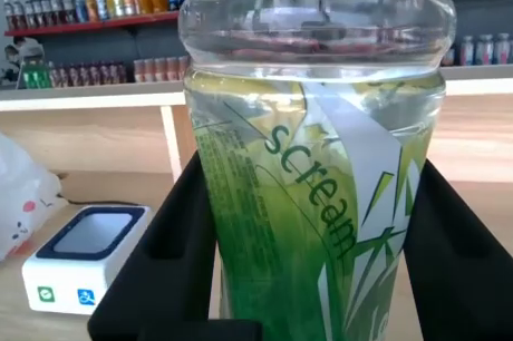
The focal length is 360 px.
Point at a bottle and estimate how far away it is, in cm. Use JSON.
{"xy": [311, 155], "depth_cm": 7.6}
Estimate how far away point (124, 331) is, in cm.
6.3
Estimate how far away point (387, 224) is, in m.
0.087
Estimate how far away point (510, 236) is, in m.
0.455
